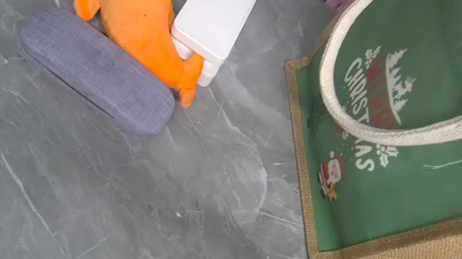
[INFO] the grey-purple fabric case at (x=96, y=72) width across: 59 millimetres.
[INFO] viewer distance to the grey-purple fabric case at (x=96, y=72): 329 millimetres.
